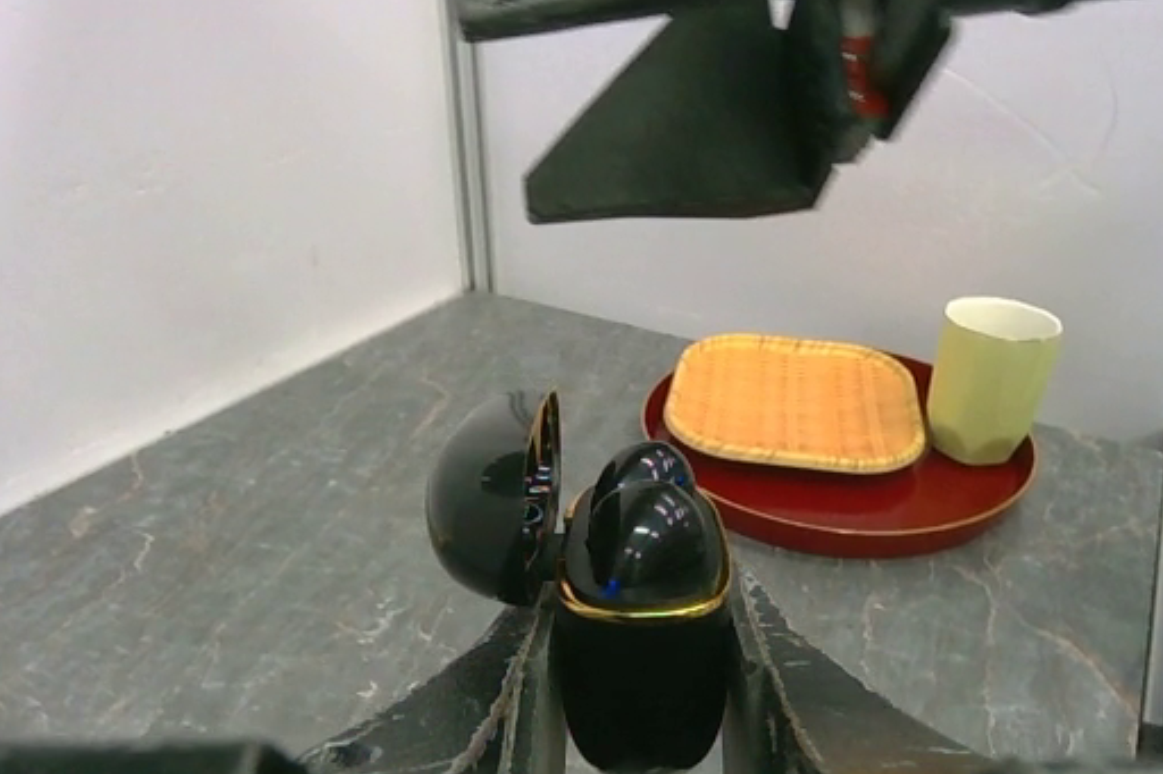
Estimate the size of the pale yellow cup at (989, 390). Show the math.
Real span: about 12.6 cm
Edges: (975, 463), (1008, 301)
Span in pixels = sqrt((1008 - 975)^2 + (463 - 301)^2) = 165 px
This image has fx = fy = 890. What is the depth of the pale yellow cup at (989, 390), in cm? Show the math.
Depth = focal length * real span / span in pixels = 890 * 12.6 / 165 = 68.0 cm
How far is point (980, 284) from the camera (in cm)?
77.5
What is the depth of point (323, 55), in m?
0.772
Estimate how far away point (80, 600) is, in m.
0.532
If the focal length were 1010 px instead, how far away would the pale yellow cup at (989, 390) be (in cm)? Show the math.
Depth = focal length * real span / span in pixels = 1010 * 12.6 / 165 = 77.1 cm
